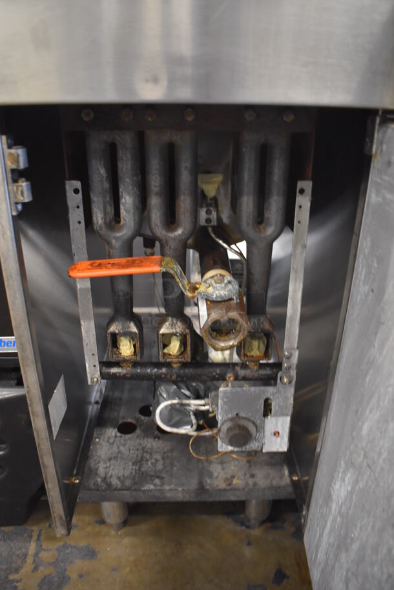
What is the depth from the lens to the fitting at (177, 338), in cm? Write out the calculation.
Opposite edges: (175, 317), (175, 362)
Physical span across the line of sight: about 6.7 cm
Span in pixels = 362 - 317 = 45 px
Focal length: about 440 px
Depth = focal length * physical span / span in pixels = 440 * 6.7 / 45 = 65.5 cm
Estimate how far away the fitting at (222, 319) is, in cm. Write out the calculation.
Opposite edges: (240, 291), (215, 351)
Physical span across the line of sight: about 8.6 cm
Span in pixels = sqrt((240 - 215)^2 + (351 - 291)^2) = 65 px
Depth = focal length * physical span / span in pixels = 440 * 8.6 / 65 = 58.2 cm
